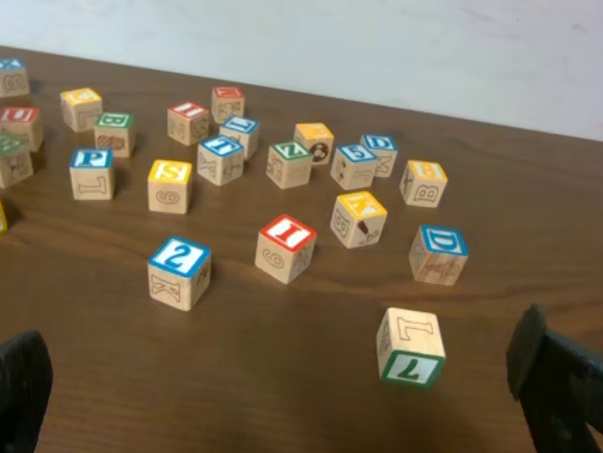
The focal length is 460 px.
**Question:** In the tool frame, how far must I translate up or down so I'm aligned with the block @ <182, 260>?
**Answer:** down: 7.6 centimeters

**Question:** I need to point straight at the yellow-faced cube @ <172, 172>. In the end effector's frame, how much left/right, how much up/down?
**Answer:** left: 8.2 centimeters, down: 5.3 centimeters

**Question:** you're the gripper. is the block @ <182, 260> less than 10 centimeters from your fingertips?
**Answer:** no

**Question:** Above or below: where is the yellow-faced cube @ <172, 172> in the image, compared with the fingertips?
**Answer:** above

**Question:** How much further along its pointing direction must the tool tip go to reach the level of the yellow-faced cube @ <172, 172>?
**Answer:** 26.0 centimeters

